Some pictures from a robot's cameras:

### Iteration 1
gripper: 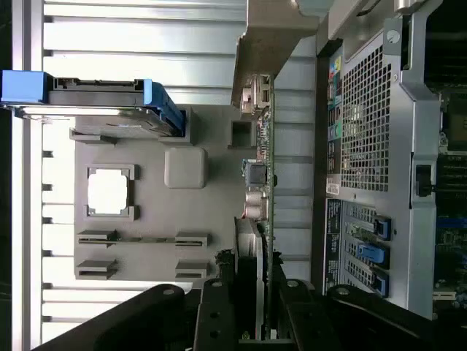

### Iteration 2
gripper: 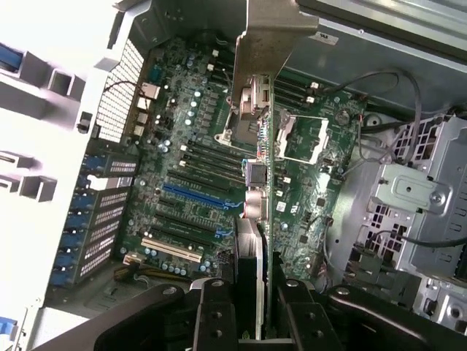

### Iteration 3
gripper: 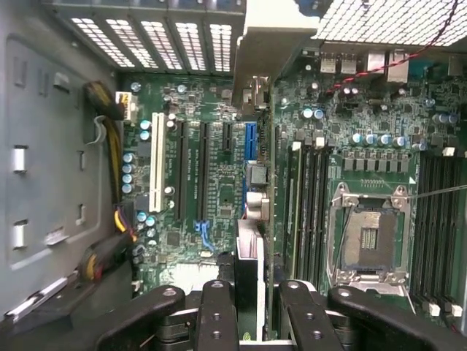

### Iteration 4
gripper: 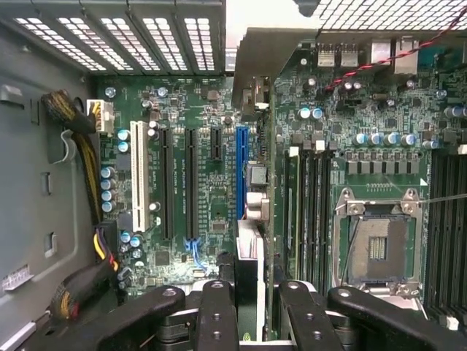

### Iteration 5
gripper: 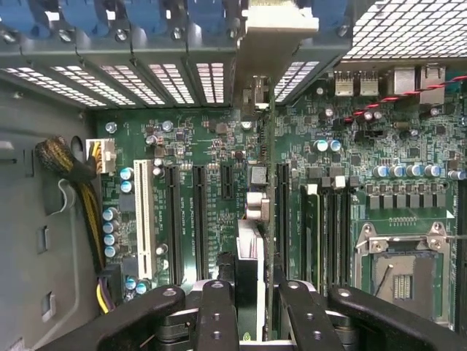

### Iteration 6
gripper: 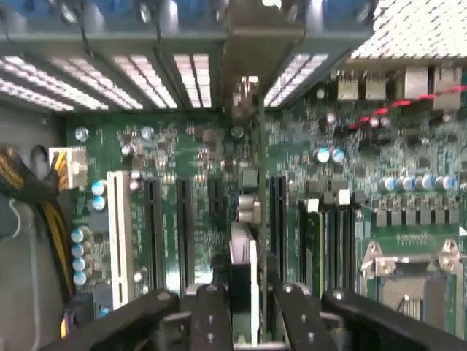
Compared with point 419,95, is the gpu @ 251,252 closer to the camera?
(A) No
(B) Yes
B
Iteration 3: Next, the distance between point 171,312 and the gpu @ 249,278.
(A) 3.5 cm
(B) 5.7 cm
A
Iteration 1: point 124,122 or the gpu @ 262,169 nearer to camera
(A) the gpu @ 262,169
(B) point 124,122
A
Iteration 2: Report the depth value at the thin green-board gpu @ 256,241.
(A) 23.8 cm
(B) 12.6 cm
B
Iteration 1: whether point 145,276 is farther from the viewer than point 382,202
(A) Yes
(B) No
A
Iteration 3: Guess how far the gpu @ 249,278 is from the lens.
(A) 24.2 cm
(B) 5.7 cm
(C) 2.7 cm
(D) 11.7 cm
D
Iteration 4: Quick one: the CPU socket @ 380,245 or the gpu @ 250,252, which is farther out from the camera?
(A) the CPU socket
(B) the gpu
A
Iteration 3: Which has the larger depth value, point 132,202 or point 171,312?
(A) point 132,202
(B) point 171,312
A
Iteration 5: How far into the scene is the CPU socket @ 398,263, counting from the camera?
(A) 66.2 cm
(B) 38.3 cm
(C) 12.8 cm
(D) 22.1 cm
D
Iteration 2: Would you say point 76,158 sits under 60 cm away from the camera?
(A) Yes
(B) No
A
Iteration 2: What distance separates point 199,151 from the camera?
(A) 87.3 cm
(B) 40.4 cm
B
